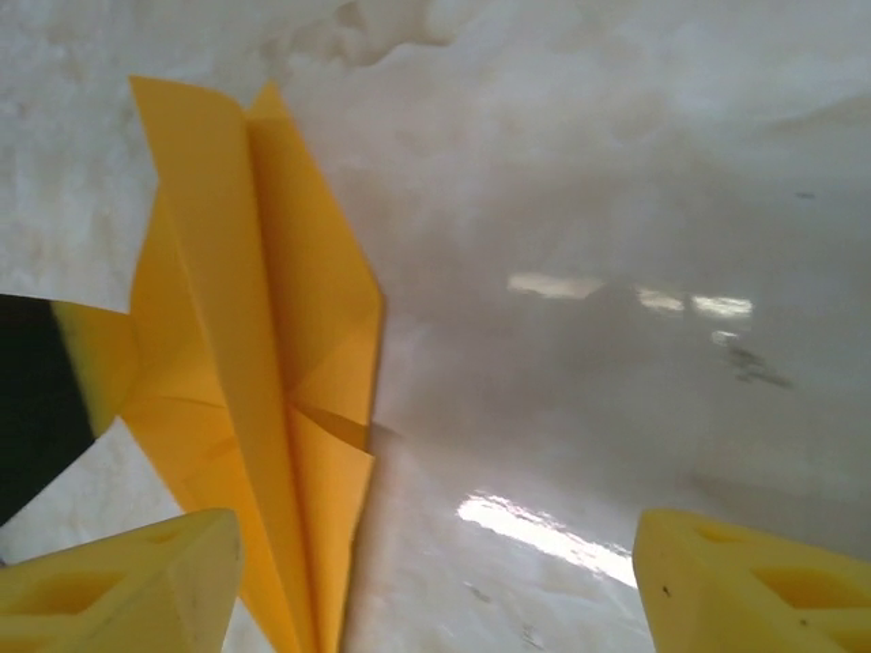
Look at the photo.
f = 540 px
- Give the end-effector-frame move to the paper at (255, 320), all three parts. Measure in cm. Format: JSON Use signs: + is right and down and forward.
- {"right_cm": -5.3, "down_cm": -0.8, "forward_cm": 7.4}
